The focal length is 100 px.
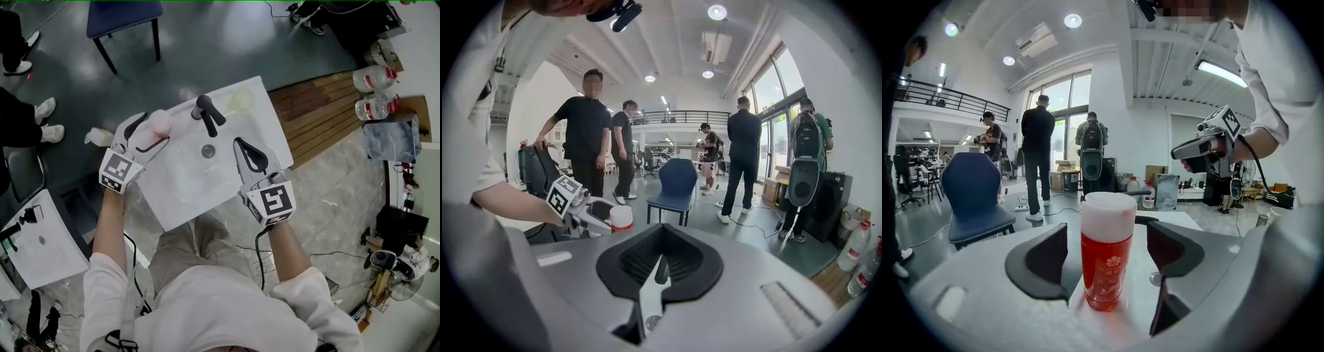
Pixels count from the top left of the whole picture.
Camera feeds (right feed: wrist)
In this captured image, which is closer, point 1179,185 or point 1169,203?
point 1169,203

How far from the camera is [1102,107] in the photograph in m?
2.84

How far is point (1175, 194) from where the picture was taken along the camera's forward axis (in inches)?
84.53

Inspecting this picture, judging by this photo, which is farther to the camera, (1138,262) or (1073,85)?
(1073,85)

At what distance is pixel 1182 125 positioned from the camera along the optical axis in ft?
8.22

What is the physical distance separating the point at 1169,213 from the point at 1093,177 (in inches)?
46.70

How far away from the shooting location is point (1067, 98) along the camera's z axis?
3.32 metres

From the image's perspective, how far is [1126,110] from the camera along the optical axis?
8.906 feet

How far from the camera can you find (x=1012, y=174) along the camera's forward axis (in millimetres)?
3677

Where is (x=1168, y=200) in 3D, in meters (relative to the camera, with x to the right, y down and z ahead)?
(1.455, 0.616, 2.159)

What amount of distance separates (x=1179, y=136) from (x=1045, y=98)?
3.34m

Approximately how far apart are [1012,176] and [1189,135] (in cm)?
681.4

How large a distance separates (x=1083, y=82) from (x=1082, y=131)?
10.502 ft

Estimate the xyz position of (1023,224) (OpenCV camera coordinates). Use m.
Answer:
(-1.006, 0.612, 1.004)

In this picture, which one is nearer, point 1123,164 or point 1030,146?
point 1030,146

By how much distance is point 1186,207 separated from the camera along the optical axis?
7.402 ft

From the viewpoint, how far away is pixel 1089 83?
3.05m
